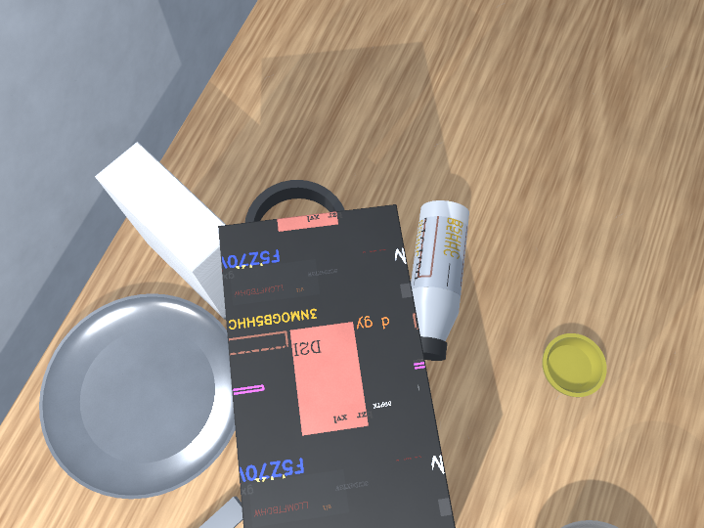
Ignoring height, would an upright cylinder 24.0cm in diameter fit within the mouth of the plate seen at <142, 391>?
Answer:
No
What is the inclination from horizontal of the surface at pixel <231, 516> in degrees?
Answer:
0°
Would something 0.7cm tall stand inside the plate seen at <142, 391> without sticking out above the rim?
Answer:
Yes
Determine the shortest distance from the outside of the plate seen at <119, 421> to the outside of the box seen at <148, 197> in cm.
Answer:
0.5cm
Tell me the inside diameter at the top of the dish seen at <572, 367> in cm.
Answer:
4.7cm
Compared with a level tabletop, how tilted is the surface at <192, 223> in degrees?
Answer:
0°
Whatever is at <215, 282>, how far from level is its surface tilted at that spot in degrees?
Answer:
90°
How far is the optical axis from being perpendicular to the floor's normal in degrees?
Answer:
71°
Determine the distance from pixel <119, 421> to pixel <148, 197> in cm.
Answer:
20.0cm
